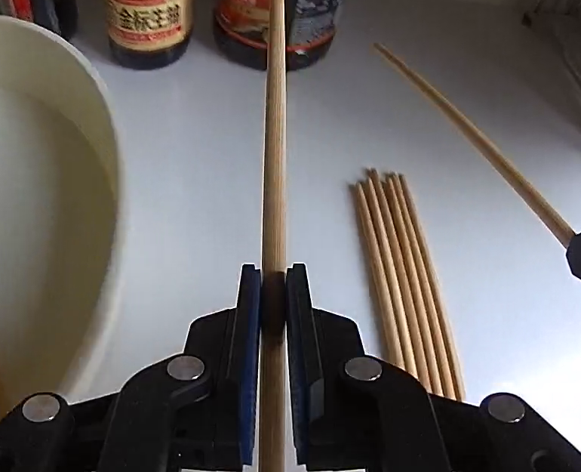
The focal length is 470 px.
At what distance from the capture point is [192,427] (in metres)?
0.073

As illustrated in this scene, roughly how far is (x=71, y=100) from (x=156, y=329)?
144 mm

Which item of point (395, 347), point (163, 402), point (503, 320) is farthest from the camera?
point (503, 320)

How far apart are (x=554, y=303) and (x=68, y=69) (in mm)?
351

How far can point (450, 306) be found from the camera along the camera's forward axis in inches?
10.96

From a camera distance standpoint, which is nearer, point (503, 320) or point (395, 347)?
point (395, 347)

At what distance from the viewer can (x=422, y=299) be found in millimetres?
273

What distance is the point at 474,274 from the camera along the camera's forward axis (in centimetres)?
29.2

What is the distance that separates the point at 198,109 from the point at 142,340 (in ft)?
0.555

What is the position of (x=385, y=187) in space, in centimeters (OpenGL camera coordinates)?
(6.5, 3.2, -30.9)

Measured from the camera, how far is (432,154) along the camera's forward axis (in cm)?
33.4

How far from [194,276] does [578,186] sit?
1.062ft

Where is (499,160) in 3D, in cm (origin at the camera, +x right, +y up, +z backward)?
(9.1, 3.0, -18.5)

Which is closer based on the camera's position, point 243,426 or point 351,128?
point 243,426

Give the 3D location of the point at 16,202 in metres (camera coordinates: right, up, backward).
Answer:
(-0.157, 0.014, -0.233)

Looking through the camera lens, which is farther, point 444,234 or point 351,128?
point 351,128

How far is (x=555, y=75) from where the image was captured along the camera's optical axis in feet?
1.375

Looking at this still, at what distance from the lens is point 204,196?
286 millimetres

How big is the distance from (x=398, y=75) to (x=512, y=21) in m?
0.220

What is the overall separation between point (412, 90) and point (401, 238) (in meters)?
0.146

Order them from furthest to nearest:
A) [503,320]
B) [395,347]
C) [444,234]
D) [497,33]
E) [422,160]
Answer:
[497,33], [422,160], [444,234], [503,320], [395,347]

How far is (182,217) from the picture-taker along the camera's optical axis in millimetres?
277

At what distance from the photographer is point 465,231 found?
0.306m
